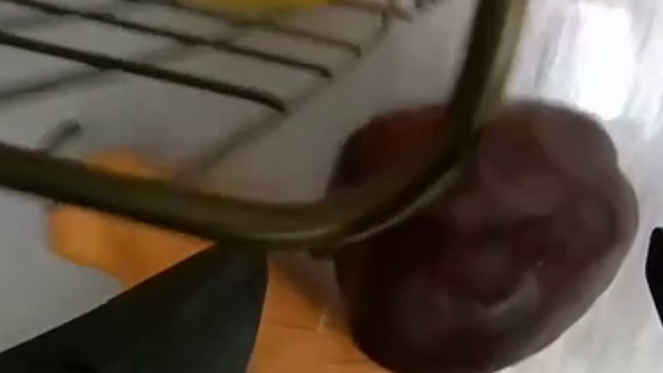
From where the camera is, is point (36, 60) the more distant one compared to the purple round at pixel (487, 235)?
yes
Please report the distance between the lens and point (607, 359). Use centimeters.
~17.5 cm
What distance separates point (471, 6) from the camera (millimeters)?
~167 mm
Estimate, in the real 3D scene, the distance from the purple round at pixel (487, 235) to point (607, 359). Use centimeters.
~9.3 cm
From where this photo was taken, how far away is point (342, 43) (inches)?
~7.0 in
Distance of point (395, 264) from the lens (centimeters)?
~12.5 cm
